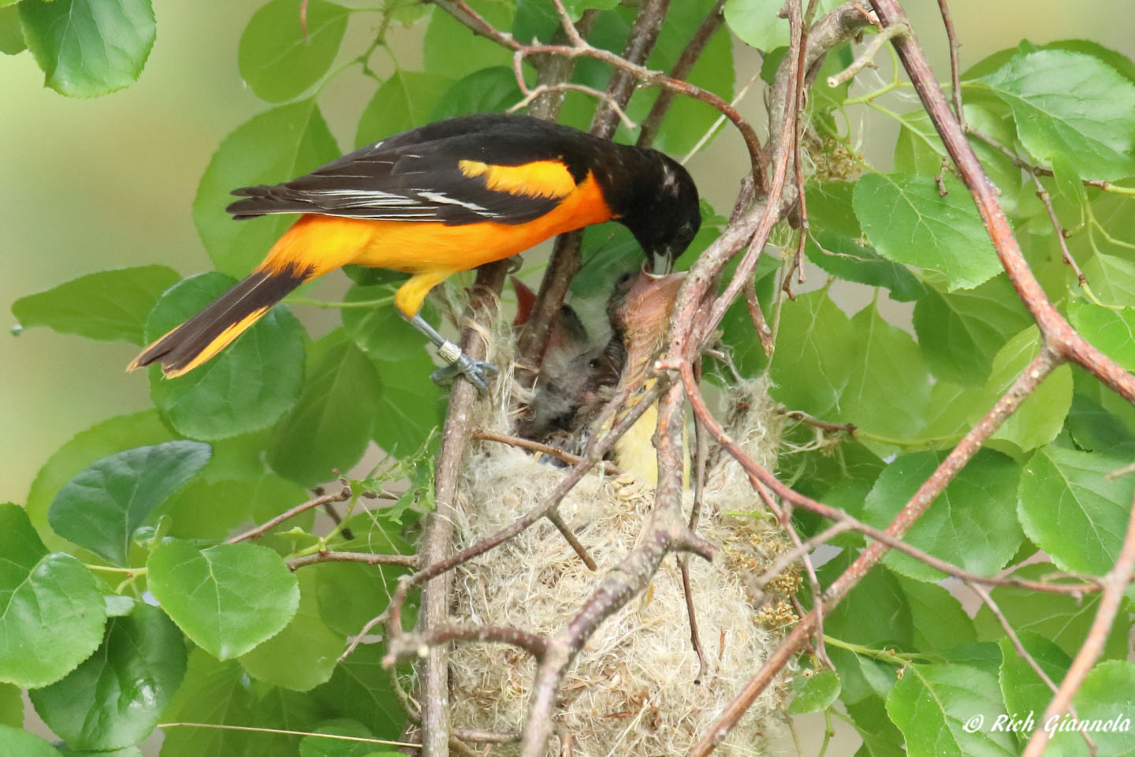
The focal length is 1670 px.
Judging from the image, the baltimore oriole is about sixteen centimetres long.
The straight-line distance between the nestling chick located at 641,348 and the baltimore oriole located at 441,219 is eight centimetres.
